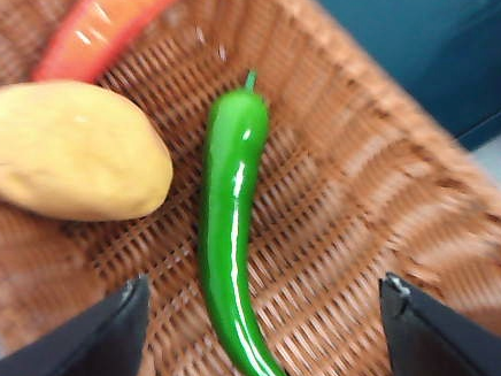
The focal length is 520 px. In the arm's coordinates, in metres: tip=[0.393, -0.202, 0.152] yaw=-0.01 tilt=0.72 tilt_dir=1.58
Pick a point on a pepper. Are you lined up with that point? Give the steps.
Pepper: pixel (238, 117)
Going straight down, the gripper lands at: (272, 336)
Offset right in the image ≈ -0.015 m
Offset up in the image ≈ 0.101 m
Image right, in the arm's axes = (cos(yaw), sin(yaw)) = (cos(-0.01), sin(-0.01)) = (1.000, -0.010)
Image up, in the arm's axes = (-sin(yaw), cos(yaw)) = (0.010, 1.000)
Move = offset right * image right + offset up * image up = -0.015 * (1.000, -0.010) + 0.101 * (0.010, 1.000) = (-0.014, 0.101) m
Target = tip + move = (0.393, -0.202) + (-0.014, 0.101) = (0.379, -0.101) m
Length of the move = sqrt((-0.014)^2 + 0.101^2) = 0.102 m
Lined up (within 0.02 m)? 0.102 >= 0.02, so no
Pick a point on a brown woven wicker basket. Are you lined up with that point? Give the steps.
Brown woven wicker basket: pixel (368, 192)
Going straight down, the gripper lands at: (272, 336)
Offset right in the image ≈ 0.049 m
Offset up in the image ≈ 0.069 m
Image right, in the arm's axes = (cos(yaw), sin(yaw)) = (cos(-0.01), sin(-0.01)) = (1.000, -0.010)
Image up, in the arm's axes = (-sin(yaw), cos(yaw)) = (0.010, 1.000)
Move = offset right * image right + offset up * image up = 0.049 * (1.000, -0.010) + 0.069 * (0.010, 1.000) = (0.050, 0.069) m
Target = tip + move = (0.393, -0.202) + (0.050, 0.069) = (0.443, -0.133) m
Length of the move = sqrt(0.050^2 + 0.069^2) = 0.085 m
Lined up (within 0.02 m)? 0.085 >= 0.02, so no
